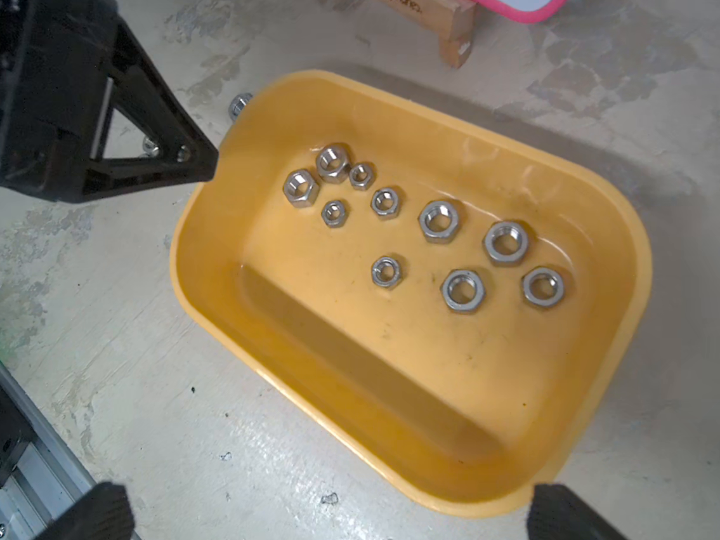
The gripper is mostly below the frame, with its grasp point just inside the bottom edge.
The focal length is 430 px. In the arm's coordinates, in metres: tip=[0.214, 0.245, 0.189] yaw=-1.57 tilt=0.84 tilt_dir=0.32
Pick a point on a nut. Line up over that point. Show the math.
Nut: pixel (300, 188)
Going straight down, the gripper lands at: (425, 460)
Gap right in the picture: about -0.086 m
Gap up in the picture: about 0.177 m
Picture right, in the arm's axes = (cos(yaw), sin(yaw)) = (cos(-1.57), sin(-1.57)) = (0.001, -1.000)
Picture up, in the arm's axes = (-sin(yaw), cos(yaw)) = (1.000, 0.001)
Move = gap right * picture right + gap up * picture up = -0.086 * (0.001, -1.000) + 0.177 * (1.000, 0.001) = (0.177, 0.086) m
New position = tip + move = (0.214, 0.245) + (0.177, 0.086) = (0.391, 0.331) m
Length of the move = sqrt(0.177^2 + 0.086^2) = 0.197 m
Lined up to begin with (within 0.02 m)? 0.197 >= 0.02, so no
